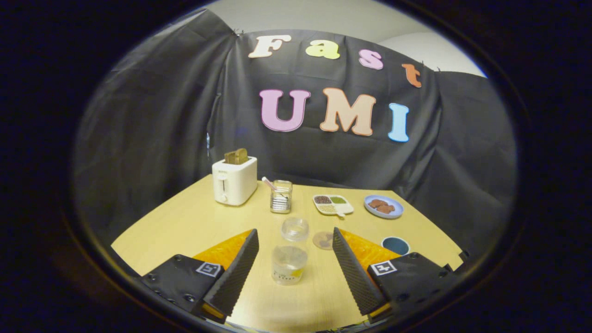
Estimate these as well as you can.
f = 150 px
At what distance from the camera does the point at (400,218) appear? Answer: It's roughly 50.5 centimetres from the lens.
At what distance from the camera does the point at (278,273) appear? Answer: It's roughly 19.2 centimetres from the lens.
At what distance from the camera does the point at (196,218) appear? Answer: It's roughly 38.8 centimetres from the lens.
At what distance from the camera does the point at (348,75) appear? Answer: It's roughly 76.7 centimetres from the lens.
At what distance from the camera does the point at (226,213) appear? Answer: It's roughly 45.1 centimetres from the lens.
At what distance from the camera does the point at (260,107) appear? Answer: It's roughly 82.5 centimetres from the lens.
